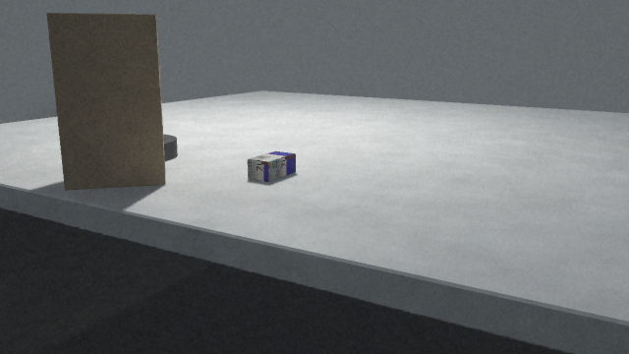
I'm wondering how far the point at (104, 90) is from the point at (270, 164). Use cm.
around 19.4 cm

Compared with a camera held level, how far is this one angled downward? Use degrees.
around 14°

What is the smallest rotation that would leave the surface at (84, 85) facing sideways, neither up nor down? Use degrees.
around 0°

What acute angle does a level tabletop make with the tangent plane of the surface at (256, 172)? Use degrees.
around 90°

